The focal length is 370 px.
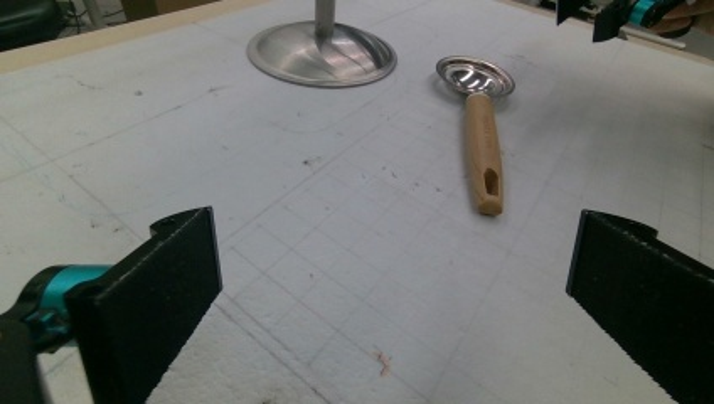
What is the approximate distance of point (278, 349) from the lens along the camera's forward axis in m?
0.156

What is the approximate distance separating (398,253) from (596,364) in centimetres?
10.6

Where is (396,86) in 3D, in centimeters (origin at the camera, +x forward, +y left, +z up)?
(34.9, -3.8, 11.1)

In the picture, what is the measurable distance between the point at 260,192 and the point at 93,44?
0.859ft

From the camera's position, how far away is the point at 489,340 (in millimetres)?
170

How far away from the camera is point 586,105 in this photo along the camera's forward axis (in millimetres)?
368

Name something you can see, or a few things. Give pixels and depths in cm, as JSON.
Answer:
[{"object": "stand", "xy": [320, 53], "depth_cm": 36.2}, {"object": "white gridded mat", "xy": [253, 184], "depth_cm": 22.9}, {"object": "strainer", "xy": [480, 125], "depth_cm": 27.8}]

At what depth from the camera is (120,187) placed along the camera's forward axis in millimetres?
213

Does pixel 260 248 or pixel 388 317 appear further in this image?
pixel 260 248

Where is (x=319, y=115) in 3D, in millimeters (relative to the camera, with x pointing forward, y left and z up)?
(295, 31, 70)

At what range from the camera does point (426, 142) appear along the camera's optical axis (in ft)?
0.935

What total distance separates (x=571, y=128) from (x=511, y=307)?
0.220 m

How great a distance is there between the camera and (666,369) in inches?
2.63

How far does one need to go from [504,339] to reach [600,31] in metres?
0.241

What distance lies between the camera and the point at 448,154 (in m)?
0.277

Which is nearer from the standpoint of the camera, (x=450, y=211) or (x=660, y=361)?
(x=660, y=361)

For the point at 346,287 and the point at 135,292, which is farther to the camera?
the point at 346,287

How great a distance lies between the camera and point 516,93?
0.369 metres
